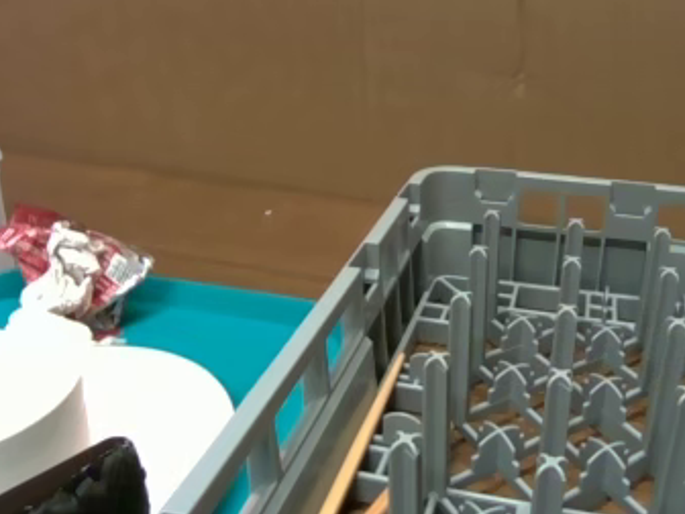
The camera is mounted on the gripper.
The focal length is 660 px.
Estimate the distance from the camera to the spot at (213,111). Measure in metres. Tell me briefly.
0.728 m or so.

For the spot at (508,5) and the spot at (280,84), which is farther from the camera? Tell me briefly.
Probably the spot at (280,84).

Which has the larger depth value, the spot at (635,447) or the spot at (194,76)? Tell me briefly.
The spot at (194,76) is farther.

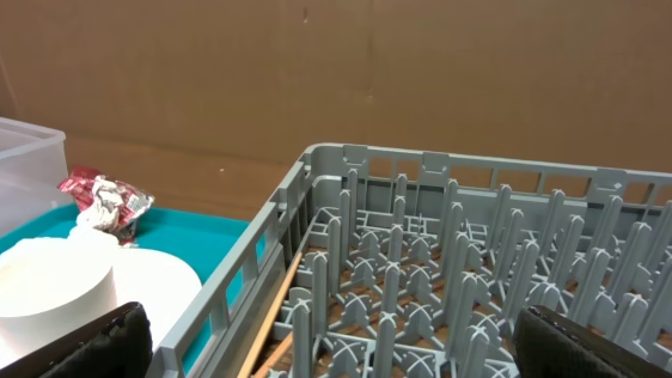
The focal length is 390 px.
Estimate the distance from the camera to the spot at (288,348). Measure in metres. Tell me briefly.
0.280 m or so.

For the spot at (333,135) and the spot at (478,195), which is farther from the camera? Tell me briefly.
Probably the spot at (333,135).

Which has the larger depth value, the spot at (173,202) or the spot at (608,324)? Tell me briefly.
The spot at (173,202) is farther.

